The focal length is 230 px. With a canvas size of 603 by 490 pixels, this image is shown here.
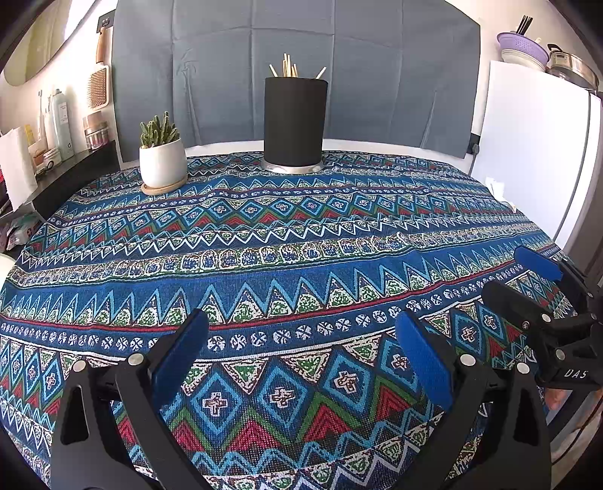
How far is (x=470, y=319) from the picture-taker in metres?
0.151

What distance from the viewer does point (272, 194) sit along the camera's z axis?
302 mm

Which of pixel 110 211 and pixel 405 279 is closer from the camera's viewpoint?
pixel 405 279

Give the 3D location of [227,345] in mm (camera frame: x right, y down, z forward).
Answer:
(-46, 64, 133)

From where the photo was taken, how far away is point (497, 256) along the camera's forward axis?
22.7cm

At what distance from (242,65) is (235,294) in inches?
21.11

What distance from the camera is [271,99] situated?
31.6cm

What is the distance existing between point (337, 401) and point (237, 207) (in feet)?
0.777

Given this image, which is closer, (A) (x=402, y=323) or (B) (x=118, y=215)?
(A) (x=402, y=323)

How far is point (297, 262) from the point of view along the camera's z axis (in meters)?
0.200

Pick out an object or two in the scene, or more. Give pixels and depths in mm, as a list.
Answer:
- black holder [293,121]: 328 mm
- potted cactus [162,158]: 273 mm
- patterned tablecloth [302,245]: 217 mm

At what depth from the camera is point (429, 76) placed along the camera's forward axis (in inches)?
19.48

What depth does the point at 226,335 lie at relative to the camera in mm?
139

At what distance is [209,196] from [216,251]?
0.386ft

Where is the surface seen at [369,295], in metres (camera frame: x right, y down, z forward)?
(0.054, 0.039, 0.174)

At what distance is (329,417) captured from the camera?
0.322 feet

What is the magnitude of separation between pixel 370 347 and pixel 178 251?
0.186m

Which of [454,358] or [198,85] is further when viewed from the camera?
[198,85]
